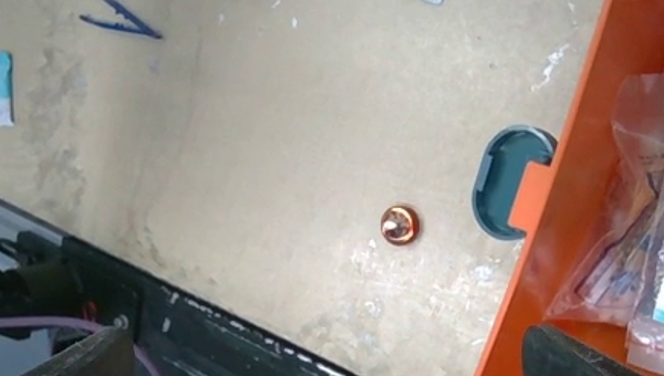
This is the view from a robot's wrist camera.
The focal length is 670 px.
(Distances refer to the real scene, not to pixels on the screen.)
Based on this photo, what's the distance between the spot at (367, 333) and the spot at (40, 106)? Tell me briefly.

approx 423 mm

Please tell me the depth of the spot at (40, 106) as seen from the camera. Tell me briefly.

It's about 675 mm away.

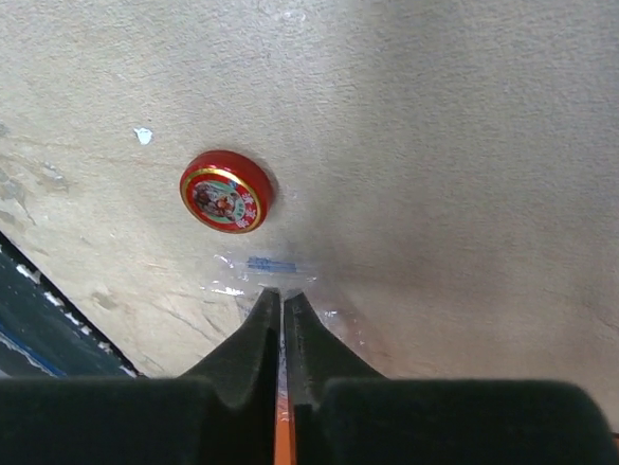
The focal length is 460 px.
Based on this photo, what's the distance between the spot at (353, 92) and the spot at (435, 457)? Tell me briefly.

approx 85 mm

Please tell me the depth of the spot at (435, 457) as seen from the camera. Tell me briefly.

It's about 31 mm away.

